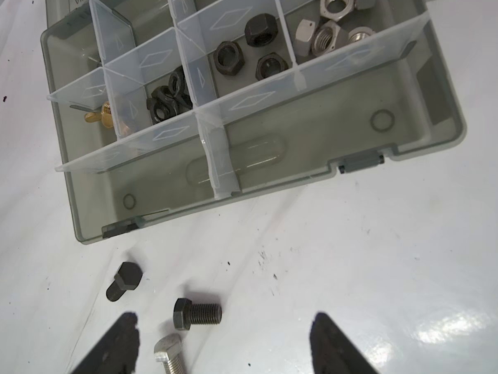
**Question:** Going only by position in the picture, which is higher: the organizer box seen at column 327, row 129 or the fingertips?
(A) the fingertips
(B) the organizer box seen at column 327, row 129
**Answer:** B

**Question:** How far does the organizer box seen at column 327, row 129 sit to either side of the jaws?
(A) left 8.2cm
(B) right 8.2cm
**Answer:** B

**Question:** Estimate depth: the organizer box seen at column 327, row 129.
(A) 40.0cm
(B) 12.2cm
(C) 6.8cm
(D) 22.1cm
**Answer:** D

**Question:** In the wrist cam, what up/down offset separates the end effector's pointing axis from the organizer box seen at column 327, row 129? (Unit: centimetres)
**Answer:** up 1.9cm

